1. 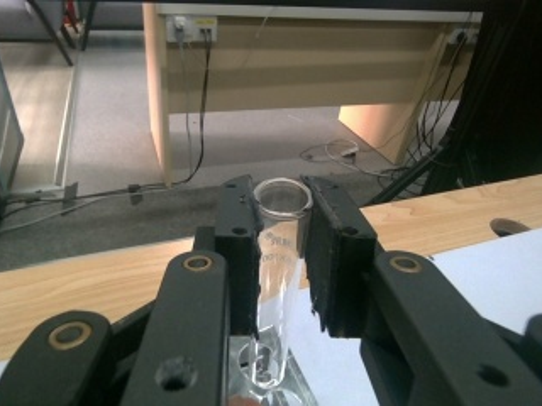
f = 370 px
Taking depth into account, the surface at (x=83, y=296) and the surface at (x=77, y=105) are 2.31 meters apart.
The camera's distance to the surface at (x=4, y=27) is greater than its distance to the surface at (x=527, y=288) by 2.59 meters.
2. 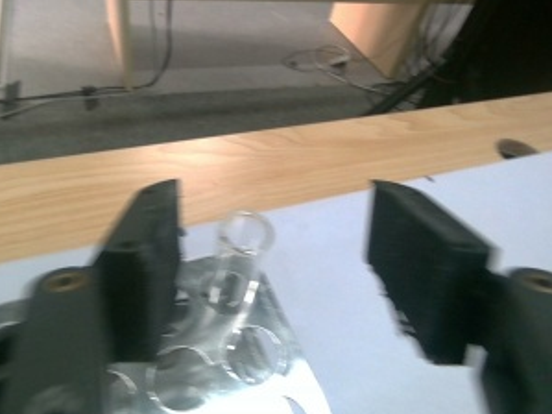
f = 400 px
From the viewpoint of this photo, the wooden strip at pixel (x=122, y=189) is 0.28 meters away.
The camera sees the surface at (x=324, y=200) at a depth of 0.29 meters.
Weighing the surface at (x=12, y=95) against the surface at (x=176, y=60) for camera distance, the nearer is the surface at (x=12, y=95).
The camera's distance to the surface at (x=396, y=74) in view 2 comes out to 1.84 meters.
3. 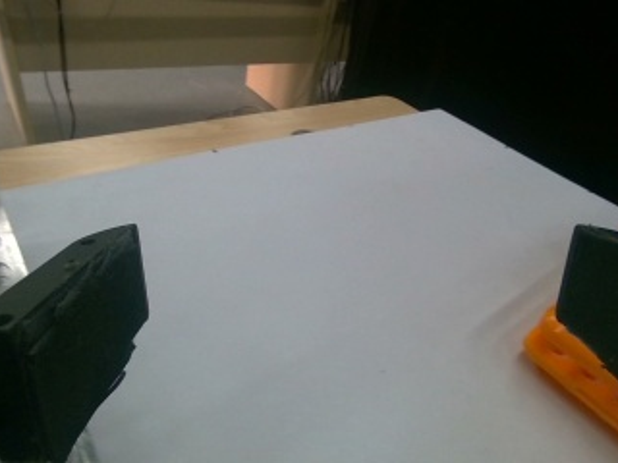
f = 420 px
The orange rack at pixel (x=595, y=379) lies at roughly 0.25 meters from the camera.
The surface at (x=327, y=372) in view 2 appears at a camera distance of 0.21 meters.
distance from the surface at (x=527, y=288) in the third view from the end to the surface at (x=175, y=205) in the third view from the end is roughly 1.31 meters
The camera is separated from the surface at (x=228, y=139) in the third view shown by 0.51 meters.
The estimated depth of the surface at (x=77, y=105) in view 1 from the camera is 2.22 meters.
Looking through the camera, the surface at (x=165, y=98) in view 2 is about 1.45 meters away.
